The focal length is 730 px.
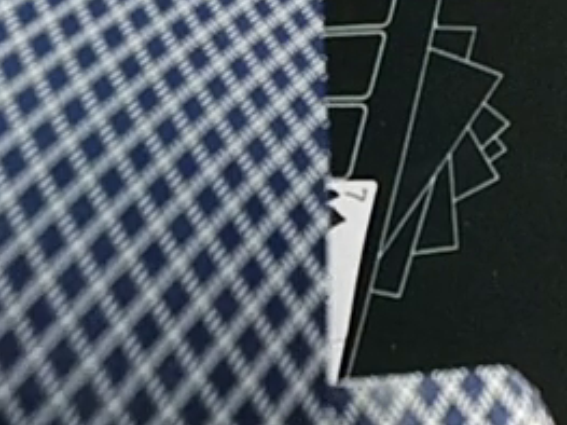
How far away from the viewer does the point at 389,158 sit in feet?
0.887

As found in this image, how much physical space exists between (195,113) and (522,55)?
223 millimetres

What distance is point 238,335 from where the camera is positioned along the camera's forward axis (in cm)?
5.9

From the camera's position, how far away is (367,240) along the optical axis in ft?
0.860

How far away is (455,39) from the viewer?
0.276m

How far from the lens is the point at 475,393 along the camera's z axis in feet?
0.204

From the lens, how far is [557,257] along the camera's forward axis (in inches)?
8.78

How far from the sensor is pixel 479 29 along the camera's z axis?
0.272m

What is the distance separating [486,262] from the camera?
0.235 m

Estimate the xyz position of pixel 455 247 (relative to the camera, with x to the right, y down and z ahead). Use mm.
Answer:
(59, 11, 243)

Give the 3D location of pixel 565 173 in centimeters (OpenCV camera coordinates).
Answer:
(9.5, -1.5, 23.3)

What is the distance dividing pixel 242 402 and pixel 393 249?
20.3 centimetres

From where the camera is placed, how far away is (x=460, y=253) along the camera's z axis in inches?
9.51

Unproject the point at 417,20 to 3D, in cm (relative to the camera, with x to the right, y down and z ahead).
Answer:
(5.4, -8.0, 28.9)
